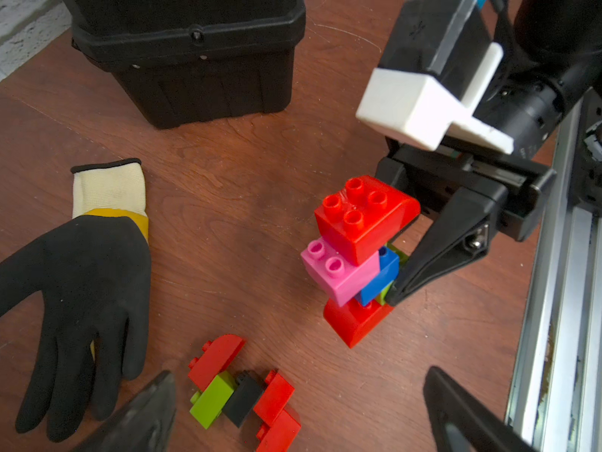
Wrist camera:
What's the distance from my viewpoint to pixel x=278, y=190 in m? No need to be exact. Answer in a sentence. Answer: Its depth is about 0.31 m.
What's the distance to pixel x=522, y=270 from the camera position in m? No need to be exact. Tell me briefly. Answer: Roughly 0.28 m from the viewpoint.
what is distance of pixel x=149, y=352 to the camera
Report lengths in m. No need to be exact. Answer in a sentence. Answer: The depth is 0.24 m.
what is distance of pixel x=25, y=348 to the camera
Report lengths in m. No need to be exact. Tell me briefly. Answer: Looks like 0.24 m.
Find the distance between pixel x=172, y=234 and the camera. Report lengths in m. No need to be exact. Answer in a sentence. Answer: The camera is 0.28 m from pixel x=172, y=234.
Estimate the camera's range to pixel x=94, y=60. Report lengths in m. No need to be exact. Answer in a sentence. Answer: It's about 0.23 m away.
How long would a straight line from pixel x=82, y=294 to pixel x=278, y=190 be in m? No need to be exact. Tell me briefly. Answer: About 0.22 m.
So how far away from us is pixel x=82, y=294 in this picture in m? No need to be exact. Answer in a sentence. Answer: Its depth is about 0.24 m.
